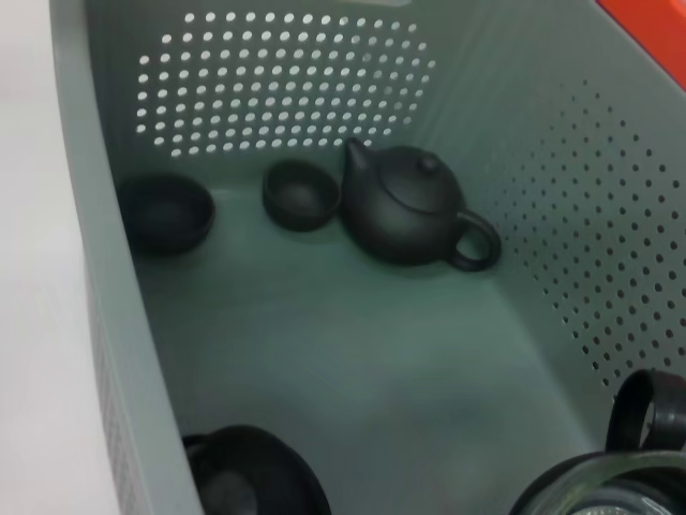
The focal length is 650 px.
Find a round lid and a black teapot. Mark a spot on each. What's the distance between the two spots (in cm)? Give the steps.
Round lid: at (418, 179), depth ≈ 38.3 cm
Black teapot: at (403, 209), depth ≈ 37.8 cm
Gap across the image ≈ 2.0 cm
Depth gap = 38.3 - 37.8 = 0.5 cm
Straight-line distance = sqrt(gap across the image^2 + depth gap^2) = sqrt(2.0^2 + 0.5^2) = 2.1 cm
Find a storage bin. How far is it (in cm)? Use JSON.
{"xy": [427, 386], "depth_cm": 36.1}
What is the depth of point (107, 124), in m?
0.323
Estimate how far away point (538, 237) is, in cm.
38.2
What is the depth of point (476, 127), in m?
0.401
